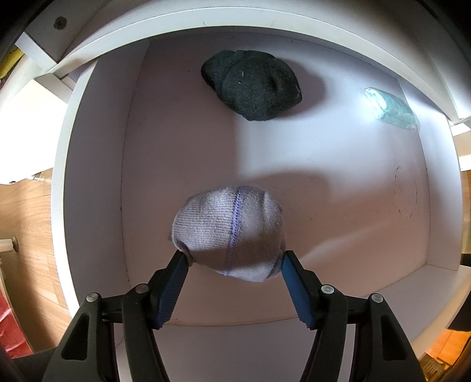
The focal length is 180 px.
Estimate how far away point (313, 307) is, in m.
0.07
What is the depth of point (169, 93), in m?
0.13
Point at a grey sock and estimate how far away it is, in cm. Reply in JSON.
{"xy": [229, 230], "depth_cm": 10.5}
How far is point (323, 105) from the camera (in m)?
0.13
